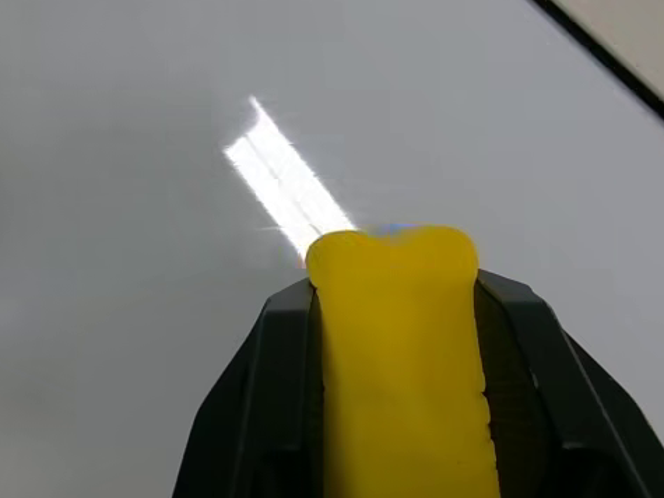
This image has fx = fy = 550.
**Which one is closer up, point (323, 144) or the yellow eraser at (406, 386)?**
The yellow eraser at (406, 386).

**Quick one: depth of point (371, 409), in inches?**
Around 3 in.

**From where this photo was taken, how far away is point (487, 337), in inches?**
Around 3 in.

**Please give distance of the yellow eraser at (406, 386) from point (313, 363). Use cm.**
Around 2 cm.

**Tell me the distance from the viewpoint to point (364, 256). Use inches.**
Around 4 in.

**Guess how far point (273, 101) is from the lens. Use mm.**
Around 131 mm.

